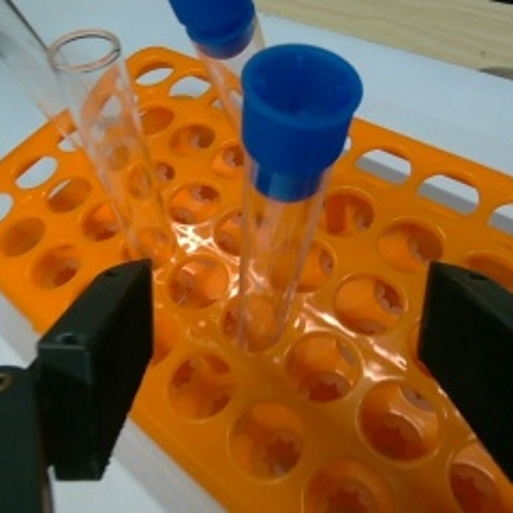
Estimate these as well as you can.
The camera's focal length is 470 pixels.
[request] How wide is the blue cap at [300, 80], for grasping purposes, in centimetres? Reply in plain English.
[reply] The estimated width of the blue cap at [300, 80] is 1.2 centimetres.
